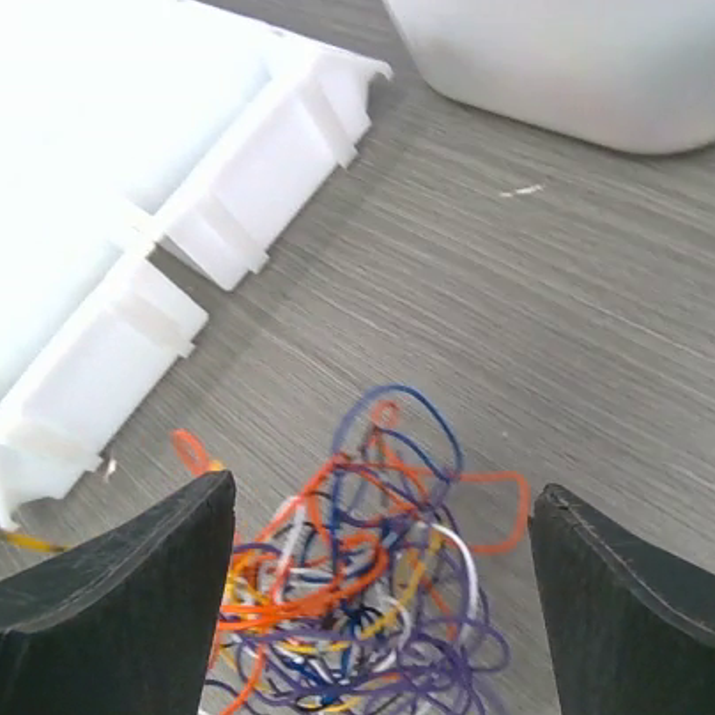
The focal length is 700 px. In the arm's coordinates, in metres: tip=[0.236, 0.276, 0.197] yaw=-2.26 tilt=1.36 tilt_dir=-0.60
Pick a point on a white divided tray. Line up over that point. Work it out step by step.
White divided tray: pixel (80, 130)
Going straight down, the gripper lands at: (533, 629)
Error right in the image ≈ -0.238 m
Error up in the image ≈ 0.296 m
Image right, in the arm's axes = (cos(yaw), sin(yaw)) = (cos(-2.26), sin(-2.26)) = (-0.636, -0.772)
Image up, in the arm's axes = (-sin(yaw), cos(yaw)) = (0.772, -0.636)
Move = error right · image right + error up · image up = -0.238 · (-0.636, -0.772) + 0.296 · (0.772, -0.636) = (0.380, -0.005) m
Goal = tip + move = (0.236, 0.276) + (0.380, -0.005) = (0.616, 0.271) m
Distance to move = √(0.380² + (-0.005)²) = 0.380 m
Lined up before the move (within 0.02 m)? 0.380 ≥ 0.02, so no
